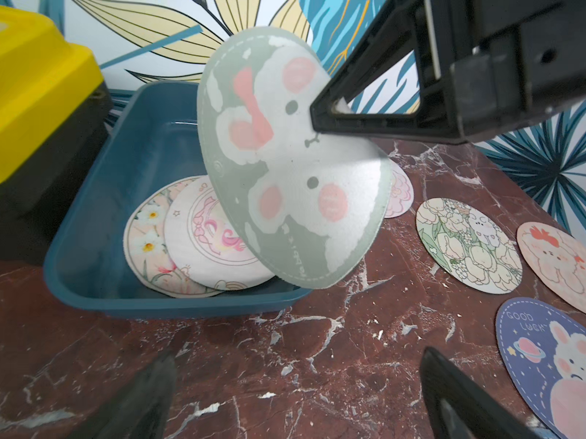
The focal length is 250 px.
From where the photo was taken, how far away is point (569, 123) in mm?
503

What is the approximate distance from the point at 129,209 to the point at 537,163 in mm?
824

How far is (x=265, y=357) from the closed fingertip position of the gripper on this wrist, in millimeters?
185

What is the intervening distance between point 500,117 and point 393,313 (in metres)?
0.291

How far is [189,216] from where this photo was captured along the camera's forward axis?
1.064 ft

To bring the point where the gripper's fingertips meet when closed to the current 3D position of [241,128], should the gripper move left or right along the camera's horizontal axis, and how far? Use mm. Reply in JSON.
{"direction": "left", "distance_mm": 39}

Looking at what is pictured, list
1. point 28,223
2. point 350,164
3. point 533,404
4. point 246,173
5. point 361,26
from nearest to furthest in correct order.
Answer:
point 350,164 < point 246,173 < point 28,223 < point 533,404 < point 361,26

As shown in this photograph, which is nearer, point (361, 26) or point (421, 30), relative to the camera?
point (421, 30)

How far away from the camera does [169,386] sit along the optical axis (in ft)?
0.298

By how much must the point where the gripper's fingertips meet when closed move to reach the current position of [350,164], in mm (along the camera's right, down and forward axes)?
(34, -82, 55)

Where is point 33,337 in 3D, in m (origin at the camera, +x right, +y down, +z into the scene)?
(-0.242, 0.103, 0.234)

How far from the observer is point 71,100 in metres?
0.225

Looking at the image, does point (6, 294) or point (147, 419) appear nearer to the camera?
point (147, 419)

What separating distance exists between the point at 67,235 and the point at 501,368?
1.598ft

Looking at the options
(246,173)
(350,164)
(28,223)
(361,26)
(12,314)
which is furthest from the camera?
(361,26)

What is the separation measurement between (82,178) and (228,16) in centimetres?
30.3

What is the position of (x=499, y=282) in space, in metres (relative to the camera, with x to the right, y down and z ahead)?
(0.317, 0.091, 0.371)

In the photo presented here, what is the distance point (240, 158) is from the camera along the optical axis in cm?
18.1

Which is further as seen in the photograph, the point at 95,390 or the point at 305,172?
the point at 95,390

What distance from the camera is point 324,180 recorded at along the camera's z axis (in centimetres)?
15.4

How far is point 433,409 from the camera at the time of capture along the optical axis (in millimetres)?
85

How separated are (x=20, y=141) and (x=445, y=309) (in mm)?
463

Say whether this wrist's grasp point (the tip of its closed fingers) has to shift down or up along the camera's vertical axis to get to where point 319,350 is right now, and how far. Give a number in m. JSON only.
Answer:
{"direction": "down", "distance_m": 0.085}

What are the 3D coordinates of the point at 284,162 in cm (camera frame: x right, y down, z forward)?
(-0.5, -3.6, 16.4)

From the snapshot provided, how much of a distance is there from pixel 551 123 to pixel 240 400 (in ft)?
2.542

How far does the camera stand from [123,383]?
225mm

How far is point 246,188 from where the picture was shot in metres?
0.185
